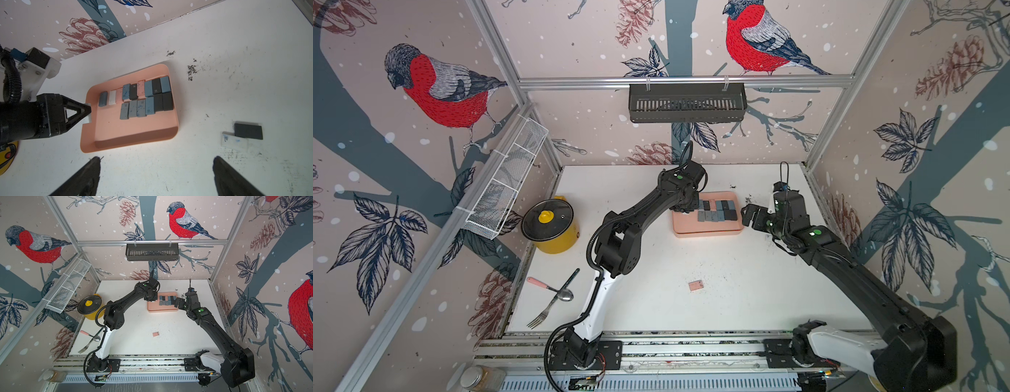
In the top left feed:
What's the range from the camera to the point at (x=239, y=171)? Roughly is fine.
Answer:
Looks like 0.22 m.
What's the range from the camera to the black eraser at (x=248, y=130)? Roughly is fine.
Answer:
Looks like 0.23 m.
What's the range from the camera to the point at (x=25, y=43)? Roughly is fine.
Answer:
Looks like 0.50 m.
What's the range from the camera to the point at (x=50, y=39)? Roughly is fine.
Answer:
Looks like 0.49 m.
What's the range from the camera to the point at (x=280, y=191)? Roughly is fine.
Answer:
Looks like 0.20 m.
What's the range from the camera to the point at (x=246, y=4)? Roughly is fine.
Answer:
Looks like 0.34 m.
